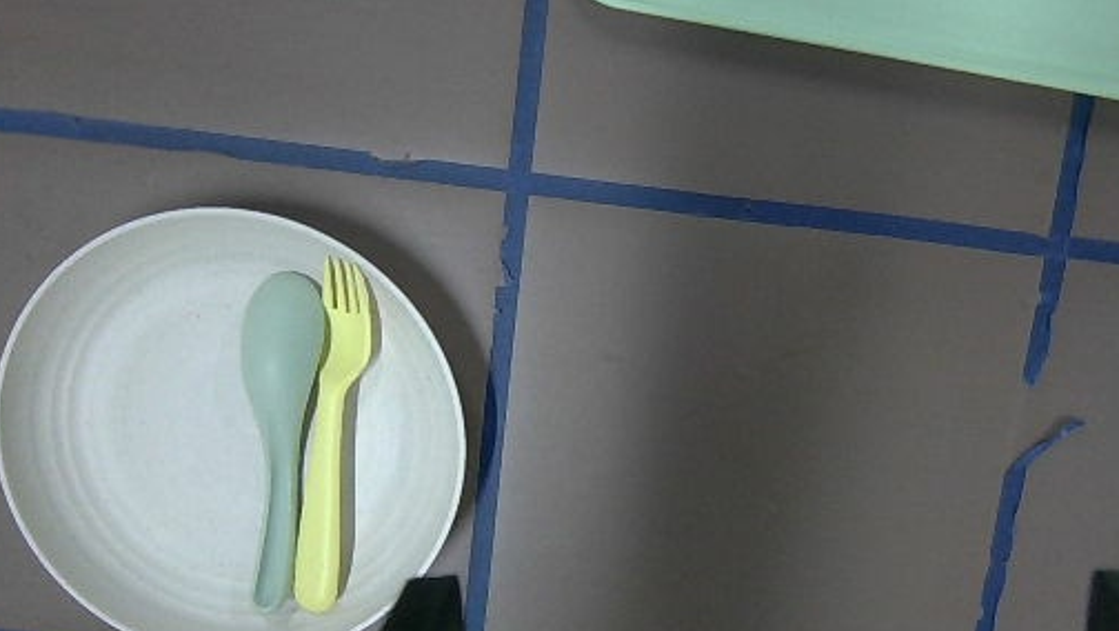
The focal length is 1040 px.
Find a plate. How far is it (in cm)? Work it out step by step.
Location: (129, 454)
Edges: (69, 591), (384, 275)
Apparent size = √((384 - 69)² + (591 - 275)²) = 446 px
Physical size ≈ 20.0 cm
Distance = focal length × physical size / apparent size = 1040 × 20.0 / 446 = 46.6 cm
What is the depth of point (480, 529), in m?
0.477
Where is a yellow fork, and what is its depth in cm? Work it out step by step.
Location: (347, 296)
Edges: (318, 612), (352, 265)
Apparent size = √((352 - 318)² + (612 - 265)²) = 349 px
Physical size ≈ 15.5 cm
Distance = focal length × physical size / apparent size = 1040 × 15.5 / 349 = 46.2 cm
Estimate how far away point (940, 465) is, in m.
0.474
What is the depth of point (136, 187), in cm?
44.8
